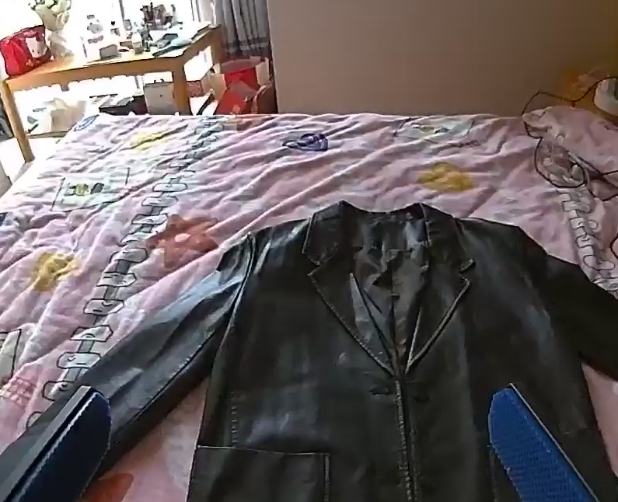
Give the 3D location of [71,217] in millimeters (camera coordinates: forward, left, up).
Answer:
(991, 536, 78)

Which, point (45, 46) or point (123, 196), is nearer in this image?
point (123, 196)

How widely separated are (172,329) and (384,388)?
0.337 meters

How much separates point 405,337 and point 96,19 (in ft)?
7.784

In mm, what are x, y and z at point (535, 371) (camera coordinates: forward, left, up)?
(623, -327, -173)

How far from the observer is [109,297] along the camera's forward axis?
79.2 centimetres

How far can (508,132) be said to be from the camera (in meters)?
1.199

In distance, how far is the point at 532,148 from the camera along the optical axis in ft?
3.692

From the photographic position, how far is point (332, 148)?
3.789 ft

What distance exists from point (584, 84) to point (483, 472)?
1.456m

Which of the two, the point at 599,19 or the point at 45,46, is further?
the point at 45,46

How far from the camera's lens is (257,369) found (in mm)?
662

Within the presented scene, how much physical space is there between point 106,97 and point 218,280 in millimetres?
1974

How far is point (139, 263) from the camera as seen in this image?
2.824 ft

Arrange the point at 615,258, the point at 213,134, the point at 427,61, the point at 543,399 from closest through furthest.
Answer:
the point at 543,399, the point at 615,258, the point at 213,134, the point at 427,61

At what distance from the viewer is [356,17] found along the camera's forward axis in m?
1.721

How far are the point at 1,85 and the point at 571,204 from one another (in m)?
2.522

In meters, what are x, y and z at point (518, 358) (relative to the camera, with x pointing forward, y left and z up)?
(0.644, -0.309, -0.157)

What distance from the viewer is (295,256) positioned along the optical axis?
0.822 metres

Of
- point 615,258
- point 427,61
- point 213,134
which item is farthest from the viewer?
point 427,61

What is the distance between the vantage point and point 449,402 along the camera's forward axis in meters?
0.609

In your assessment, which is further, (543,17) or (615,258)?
(543,17)

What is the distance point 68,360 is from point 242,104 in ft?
5.285
